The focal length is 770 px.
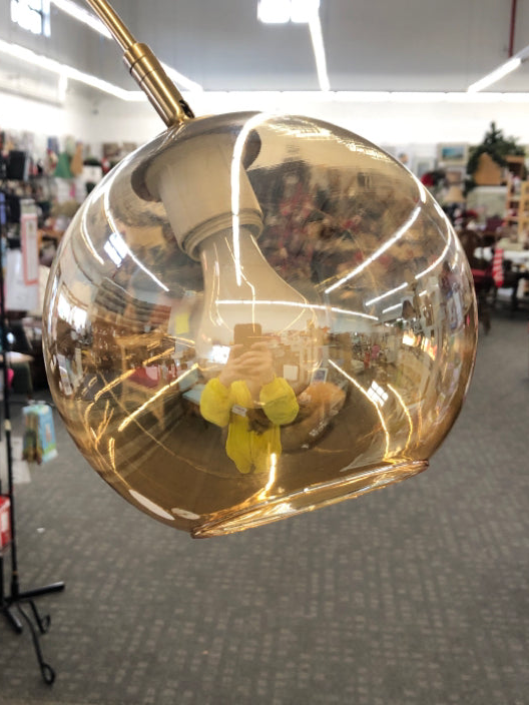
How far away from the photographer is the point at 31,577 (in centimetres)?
350

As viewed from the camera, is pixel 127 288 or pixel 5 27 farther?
pixel 5 27

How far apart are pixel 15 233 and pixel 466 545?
105 inches

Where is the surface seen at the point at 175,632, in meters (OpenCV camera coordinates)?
(-0.36, 1.12, 3.10)

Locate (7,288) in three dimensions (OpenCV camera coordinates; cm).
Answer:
(-119, -29, 352)

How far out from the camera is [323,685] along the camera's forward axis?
2.80m

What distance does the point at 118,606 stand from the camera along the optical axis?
3.28 metres

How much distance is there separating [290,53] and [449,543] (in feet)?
41.4

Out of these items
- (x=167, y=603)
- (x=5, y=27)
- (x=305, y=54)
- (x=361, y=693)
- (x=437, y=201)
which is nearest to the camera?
(x=437, y=201)

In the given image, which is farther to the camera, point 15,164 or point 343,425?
point 15,164

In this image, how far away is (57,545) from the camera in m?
3.81

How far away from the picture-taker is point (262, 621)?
10.5 ft

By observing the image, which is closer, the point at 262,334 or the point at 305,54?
the point at 262,334

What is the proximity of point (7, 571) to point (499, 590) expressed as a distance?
2.25 metres

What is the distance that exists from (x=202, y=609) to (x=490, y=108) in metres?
14.1

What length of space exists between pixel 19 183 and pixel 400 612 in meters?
9.43

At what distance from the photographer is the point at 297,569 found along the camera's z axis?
3642 mm

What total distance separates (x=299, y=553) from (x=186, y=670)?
1062 mm

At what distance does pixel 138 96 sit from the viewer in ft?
49.2

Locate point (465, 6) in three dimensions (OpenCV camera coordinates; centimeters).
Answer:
(371, -641, 1437)

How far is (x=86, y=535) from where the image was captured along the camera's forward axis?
12.9ft

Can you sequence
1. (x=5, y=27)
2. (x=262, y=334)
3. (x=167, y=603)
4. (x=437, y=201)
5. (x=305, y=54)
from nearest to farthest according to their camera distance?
1. (x=262, y=334)
2. (x=437, y=201)
3. (x=167, y=603)
4. (x=5, y=27)
5. (x=305, y=54)

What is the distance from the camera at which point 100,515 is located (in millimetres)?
4182
